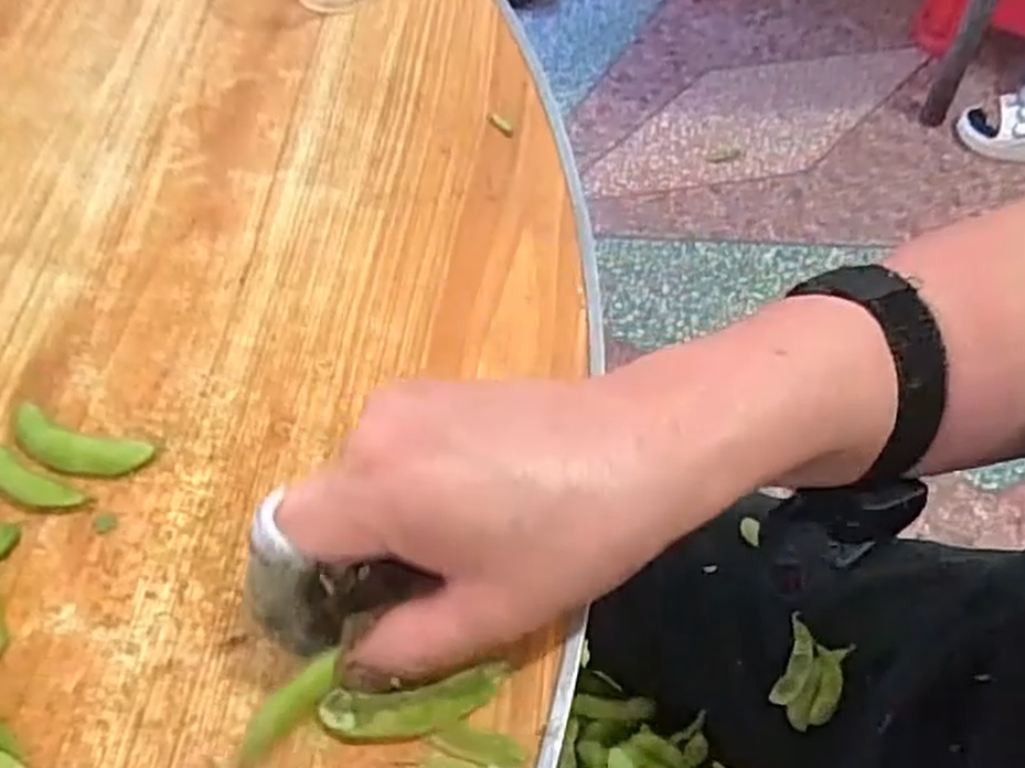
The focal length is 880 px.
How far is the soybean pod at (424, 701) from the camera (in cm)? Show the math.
Edges: (316, 718), (496, 694)
Physical size ≈ 5.5 cm
Apparent size = sqrt((496 - 316)^2 + (718 - 694)^2) = 182 px
Depth = focal length * physical size / apparent size = 880 * 5.5 / 182 = 26.6 cm
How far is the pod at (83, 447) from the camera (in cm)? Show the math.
Edges: (12, 417), (152, 461)
Physical size ≈ 5.2 cm
Apparent size = sqrt((152 - 12)^2 + (461 - 417)^2) = 147 px
Depth = focal length * physical size / apparent size = 880 * 5.2 / 147 = 31.1 cm
